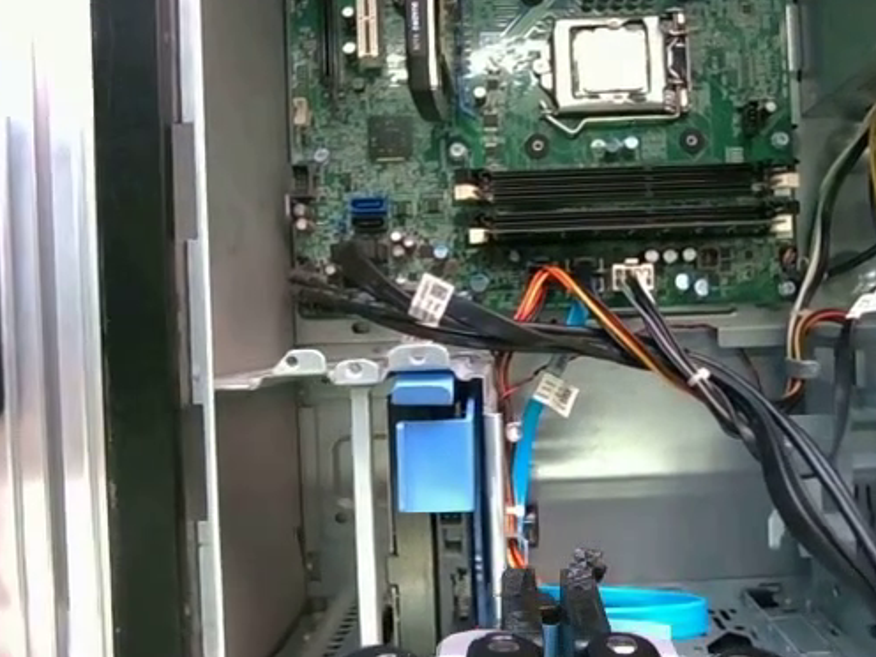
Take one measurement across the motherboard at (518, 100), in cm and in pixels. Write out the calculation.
Real size: about 24.3 cm
Endpoints: (290, 100), (790, 100)
Apparent size = 790 - 290 = 500 px
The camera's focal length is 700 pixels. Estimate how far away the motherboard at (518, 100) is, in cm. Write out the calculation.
Distance from the camera = focal length * real size / apparent size = 700 * 24.3 / 500 = 34.0 cm
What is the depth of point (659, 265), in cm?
33.5
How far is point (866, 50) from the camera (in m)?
0.285
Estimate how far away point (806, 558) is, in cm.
35.2
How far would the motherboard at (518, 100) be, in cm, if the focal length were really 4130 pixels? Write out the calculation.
Distance from the camera = focal length * real size / apparent size = 4130 * 24.3 / 500 = 200.7 cm
